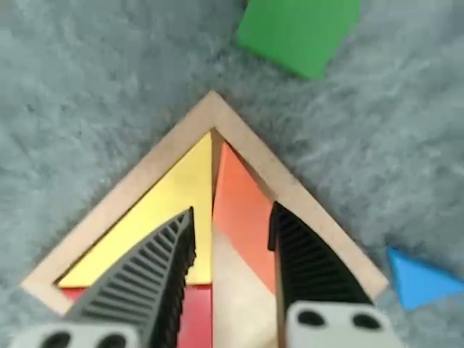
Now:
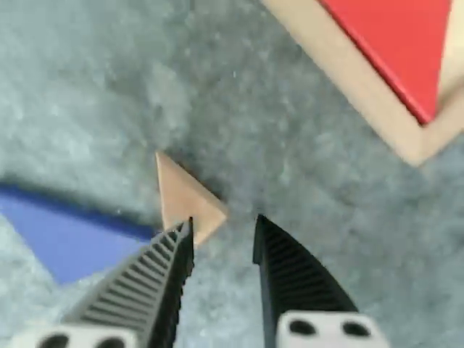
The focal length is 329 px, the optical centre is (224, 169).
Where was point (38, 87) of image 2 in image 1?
out of view
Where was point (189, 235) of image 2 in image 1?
on the gripper
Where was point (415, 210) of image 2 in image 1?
out of view
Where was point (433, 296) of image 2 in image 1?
out of view
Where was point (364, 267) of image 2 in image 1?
out of view
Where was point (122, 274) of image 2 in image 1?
on the gripper
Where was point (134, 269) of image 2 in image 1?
on the gripper
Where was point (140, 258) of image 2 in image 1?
on the gripper
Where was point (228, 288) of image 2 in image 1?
out of view
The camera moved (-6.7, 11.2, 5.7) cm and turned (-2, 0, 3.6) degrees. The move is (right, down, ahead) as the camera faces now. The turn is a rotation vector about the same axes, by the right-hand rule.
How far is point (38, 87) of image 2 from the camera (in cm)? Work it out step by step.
Match in image 1: out of view, so can't triangulate
Estimated depth: about 10.7 cm
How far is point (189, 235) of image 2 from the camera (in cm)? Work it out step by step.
Match in image 1: it moves with the camera, so can't triangulate
Estimated depth: about 11.0 cm
